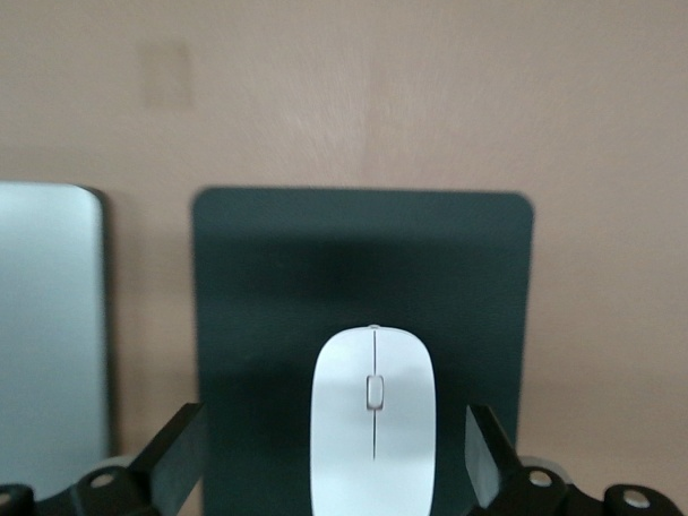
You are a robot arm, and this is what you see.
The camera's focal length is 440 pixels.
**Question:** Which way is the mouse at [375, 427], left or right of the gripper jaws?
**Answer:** Should be right.

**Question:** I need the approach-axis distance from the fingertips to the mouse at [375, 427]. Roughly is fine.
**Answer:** About 0.04 m, forward only.

